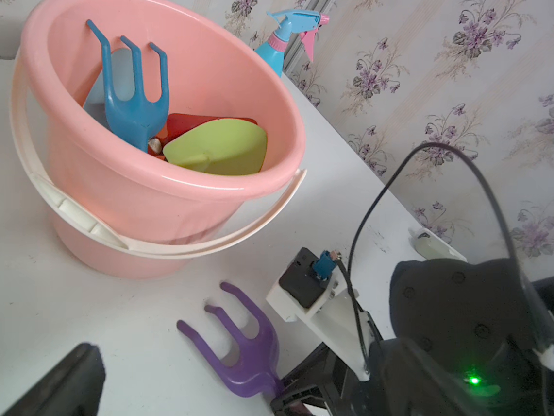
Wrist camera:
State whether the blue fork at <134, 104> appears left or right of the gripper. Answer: left
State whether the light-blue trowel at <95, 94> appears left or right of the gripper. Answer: left
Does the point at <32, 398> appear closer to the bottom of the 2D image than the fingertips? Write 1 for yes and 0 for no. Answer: 1
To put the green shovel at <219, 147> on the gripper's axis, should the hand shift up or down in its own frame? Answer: down
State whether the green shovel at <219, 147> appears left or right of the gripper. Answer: left
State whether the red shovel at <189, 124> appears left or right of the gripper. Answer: left
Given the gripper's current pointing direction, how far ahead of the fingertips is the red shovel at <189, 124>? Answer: approx. 25.4 cm
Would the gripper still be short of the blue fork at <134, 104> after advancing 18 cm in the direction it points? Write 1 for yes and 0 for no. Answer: 1
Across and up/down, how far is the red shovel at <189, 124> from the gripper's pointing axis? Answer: 5.8 cm left / 2.3 cm down
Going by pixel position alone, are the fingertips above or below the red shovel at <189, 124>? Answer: below
